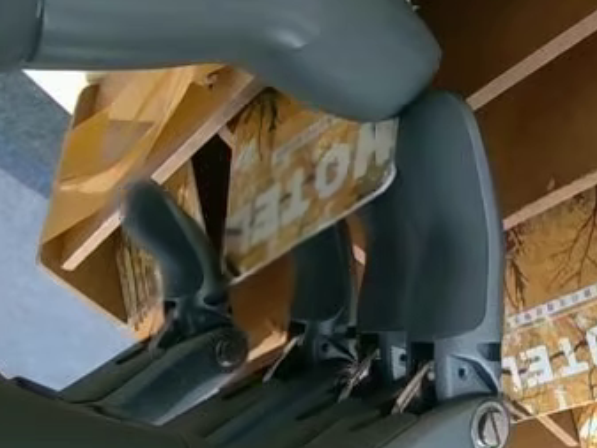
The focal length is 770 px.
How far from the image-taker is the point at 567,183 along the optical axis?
5.67 inches

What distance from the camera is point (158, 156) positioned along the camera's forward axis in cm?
18.5

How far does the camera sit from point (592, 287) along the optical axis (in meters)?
0.16

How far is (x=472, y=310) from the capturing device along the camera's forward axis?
12.4cm
